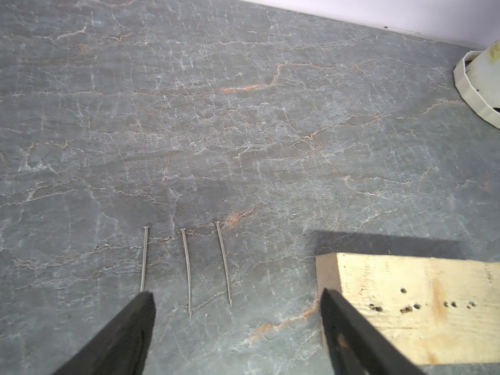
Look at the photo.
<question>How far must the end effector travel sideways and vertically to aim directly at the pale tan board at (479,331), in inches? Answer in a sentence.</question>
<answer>To aim the arm at the pale tan board, jog it 8.7in right and 4.2in down.</answer>
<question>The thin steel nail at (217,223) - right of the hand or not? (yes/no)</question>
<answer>No.</answer>
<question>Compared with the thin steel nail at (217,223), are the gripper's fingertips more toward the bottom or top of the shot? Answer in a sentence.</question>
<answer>The gripper's fingertips are closer to the bottom edge than the thin steel nail at (217,223).</answer>
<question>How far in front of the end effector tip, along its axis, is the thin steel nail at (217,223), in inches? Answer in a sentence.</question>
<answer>Moving straight along its axis, the tool tip reaches the level of the thin steel nail at (217,223) after 4.6in.</answer>
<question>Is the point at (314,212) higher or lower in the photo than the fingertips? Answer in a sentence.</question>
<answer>In the photo, the point at (314,212) appears higher than the fingertips.</answer>
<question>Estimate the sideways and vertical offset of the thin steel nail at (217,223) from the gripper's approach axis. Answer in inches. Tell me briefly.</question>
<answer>Go 0.7in left and 1.8in down.</answer>
